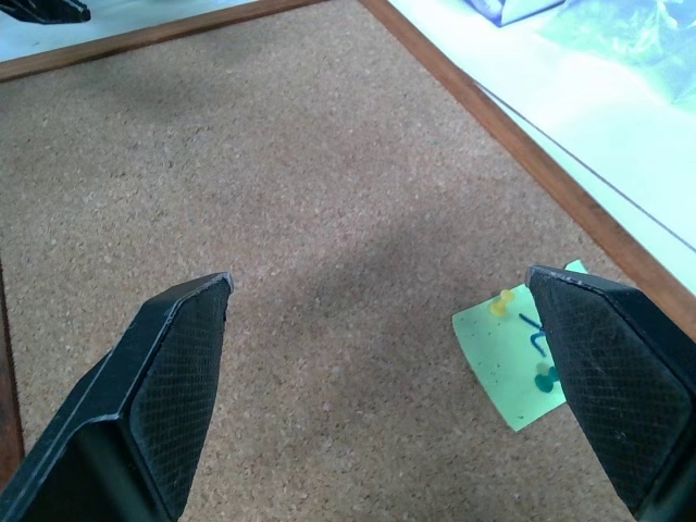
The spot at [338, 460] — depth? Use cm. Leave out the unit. 16
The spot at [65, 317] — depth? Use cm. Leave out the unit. 19
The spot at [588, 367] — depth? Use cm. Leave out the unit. 8
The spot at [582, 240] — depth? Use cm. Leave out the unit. 21
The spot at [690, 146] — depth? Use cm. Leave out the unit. 26
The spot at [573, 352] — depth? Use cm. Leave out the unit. 8
